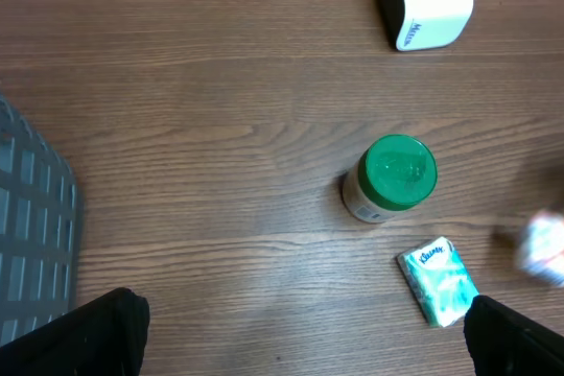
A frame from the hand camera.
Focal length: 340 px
### For a 28 millimetres opening, is the teal packet located at (442, 285) narrow enough?
no

